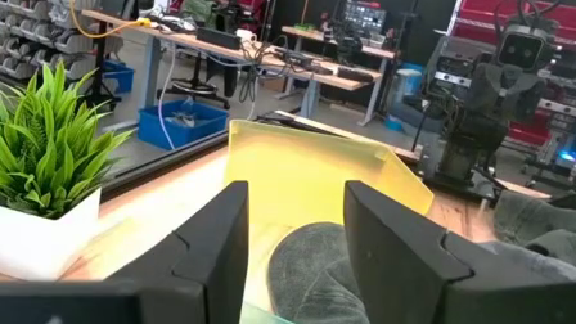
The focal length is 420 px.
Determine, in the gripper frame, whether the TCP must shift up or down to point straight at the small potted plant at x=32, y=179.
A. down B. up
A.
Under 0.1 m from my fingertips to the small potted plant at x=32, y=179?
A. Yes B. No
B.
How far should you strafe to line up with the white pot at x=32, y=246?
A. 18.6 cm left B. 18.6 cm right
A.
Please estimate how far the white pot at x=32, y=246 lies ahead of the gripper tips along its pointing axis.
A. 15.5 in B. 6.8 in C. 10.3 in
B.
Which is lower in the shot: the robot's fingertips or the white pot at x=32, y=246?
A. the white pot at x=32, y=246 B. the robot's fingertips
A.
